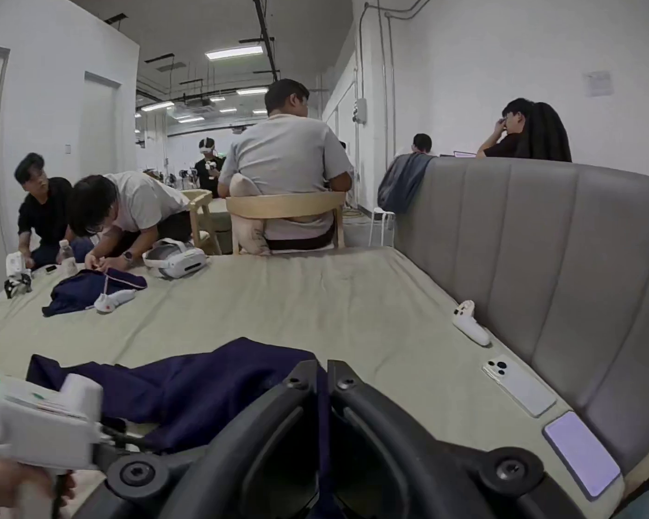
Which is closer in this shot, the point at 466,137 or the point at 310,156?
the point at 310,156

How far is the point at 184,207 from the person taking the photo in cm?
131.4

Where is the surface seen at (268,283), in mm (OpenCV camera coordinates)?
(-171, 75, 798)

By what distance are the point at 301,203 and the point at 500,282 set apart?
760mm

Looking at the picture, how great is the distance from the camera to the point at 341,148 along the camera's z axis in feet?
3.53

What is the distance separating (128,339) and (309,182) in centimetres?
85.3

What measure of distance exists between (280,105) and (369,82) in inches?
120.69

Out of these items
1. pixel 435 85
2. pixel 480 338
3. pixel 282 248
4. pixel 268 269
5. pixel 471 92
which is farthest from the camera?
pixel 435 85

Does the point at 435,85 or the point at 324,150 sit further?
the point at 435,85

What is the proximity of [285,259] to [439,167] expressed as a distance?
0.64 meters

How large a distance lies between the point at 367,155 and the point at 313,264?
3.40 m

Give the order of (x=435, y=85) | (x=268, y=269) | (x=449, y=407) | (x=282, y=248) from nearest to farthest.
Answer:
(x=449, y=407) → (x=268, y=269) → (x=282, y=248) → (x=435, y=85)

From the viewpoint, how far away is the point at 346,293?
2.402ft

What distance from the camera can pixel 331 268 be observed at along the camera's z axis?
35.31 inches

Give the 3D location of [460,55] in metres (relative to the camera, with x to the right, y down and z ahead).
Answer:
(1.451, -2.140, 1.985)

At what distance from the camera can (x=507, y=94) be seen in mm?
1543

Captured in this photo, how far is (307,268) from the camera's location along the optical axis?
0.91m

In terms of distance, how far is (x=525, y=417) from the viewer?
287 millimetres

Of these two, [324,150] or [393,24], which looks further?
[393,24]

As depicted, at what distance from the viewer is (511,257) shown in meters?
0.44

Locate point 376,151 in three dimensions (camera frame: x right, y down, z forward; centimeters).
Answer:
(74.9, -154.8, 353.2)

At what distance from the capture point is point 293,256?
1.04 m

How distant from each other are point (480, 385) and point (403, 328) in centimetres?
21.9
